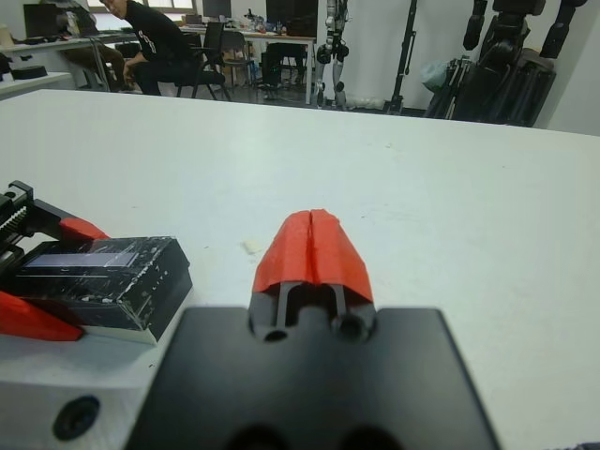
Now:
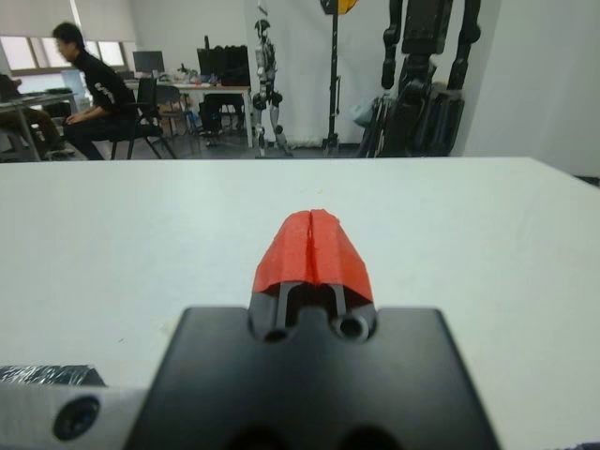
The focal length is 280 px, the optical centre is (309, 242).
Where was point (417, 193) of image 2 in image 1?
[487, 161]
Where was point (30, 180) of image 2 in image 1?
[108, 109]
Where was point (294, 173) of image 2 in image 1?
[355, 128]
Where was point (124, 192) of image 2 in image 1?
[190, 128]
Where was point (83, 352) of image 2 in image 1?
hidden
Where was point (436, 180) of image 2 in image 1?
[511, 151]
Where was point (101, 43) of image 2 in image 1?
out of view
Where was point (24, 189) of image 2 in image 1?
[103, 117]
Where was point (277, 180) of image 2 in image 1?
[337, 132]
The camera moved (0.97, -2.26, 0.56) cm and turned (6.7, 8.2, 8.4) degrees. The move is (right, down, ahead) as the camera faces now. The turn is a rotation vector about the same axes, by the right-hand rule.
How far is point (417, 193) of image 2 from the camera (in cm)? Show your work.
In image 1: (487, 161)
Lens distortion: small
With the camera's turn undone = (487, 161) rotated by (-6.7, -8.2, -8.4) degrees = (421, 180)
Shift in y = 180 − 193 = -13 px
Pixels from centre = 180 − 242 = -62 px
Depth = (focal length × move down − pixels from centre × move ahead) / shift = (280 × (-2.26) − (-62) × 0.56) / (-13) = (-632.8 − (-34.72)) / (-13) = -598.08 / (-13) = 46.0 cm
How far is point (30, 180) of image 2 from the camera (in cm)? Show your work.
In image 1: (108, 109)
Lens distortion: too large to triangulate
Depth by eye ≈ 51.6 cm
